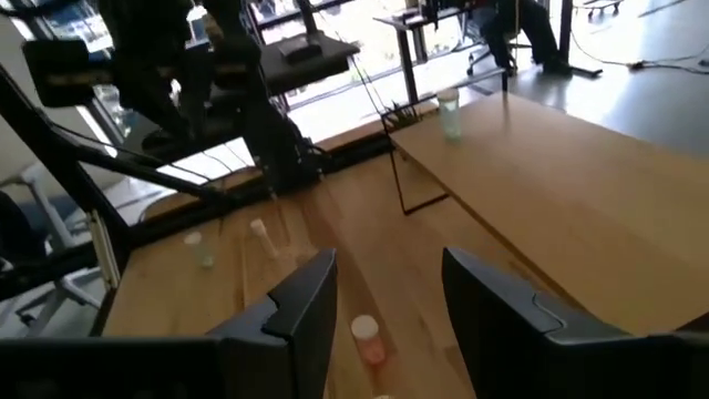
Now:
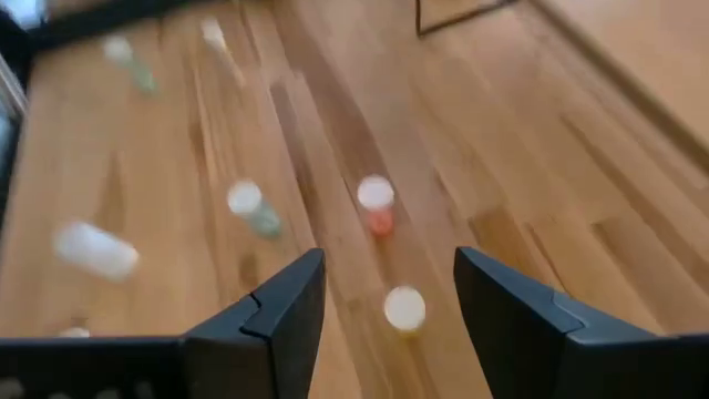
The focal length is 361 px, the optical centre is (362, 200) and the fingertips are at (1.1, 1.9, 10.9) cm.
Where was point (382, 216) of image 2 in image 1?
[375, 349]
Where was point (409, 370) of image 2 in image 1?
out of view
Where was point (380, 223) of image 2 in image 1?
[374, 354]
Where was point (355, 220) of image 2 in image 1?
[355, 354]
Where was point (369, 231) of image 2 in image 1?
[366, 362]
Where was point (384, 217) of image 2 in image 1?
[377, 350]
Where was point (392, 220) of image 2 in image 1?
[384, 352]
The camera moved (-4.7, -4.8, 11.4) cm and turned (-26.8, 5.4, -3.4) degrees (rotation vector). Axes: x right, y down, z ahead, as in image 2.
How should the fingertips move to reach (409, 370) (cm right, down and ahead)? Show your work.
Same point in image 1: out of view, so can't triangulate
Estimated depth: about 27.1 cm
Right of the camera = (x - centre x) * depth / focal length = (409 - 362) * 27.1 / 361 = 3.5 cm
Down from the camera = (y - centre y) * depth / focal length = (370 - 200) * 27.1 / 361 = 12.8 cm
From the fingertips = (right, down, depth) - fingertips = (3.5, 12.8, 27.1) - (1.1, 1.9, 10.9) = (2.4, 10.9, 16.2) cm
Would the fingertips close on that exact spot? no
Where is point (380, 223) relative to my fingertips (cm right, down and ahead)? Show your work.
Same point in image 1: (374, 354)
Lens distortion: small
Without the rotation = (374, 354) rotated by (26.8, -5.4, 3.4) degrees = (336, 176)
Disparity in y = 176 - 223 = -47 px
Pixels from centre = 176 - 200 = -24 px
Depth = (focal length * move down - pixels from centre * move ahead) / disparity = (361 * (-4.8) - (-24) * 11.4) / (-47) = (-1732.8 - (-273.6)) / (-47) = -1459.2 / (-47) = 31.0 cm
Right of the camera = (x - centre x) * depth / focal length = (380 - 362) * 31.0 / 361 = 1.5 cm
Down from the camera = (y - centre y) * depth / focal length = (223 - 200) * 31.0 / 361 = 2.0 cm
From the fingertips = (right, down, depth) - fingertips = (1.5, 2.0, 31.0) - (1.1, 1.9, 10.9) = (0.4, 0.1, 20.1) cm
Would the fingertips close on that exact spot? no
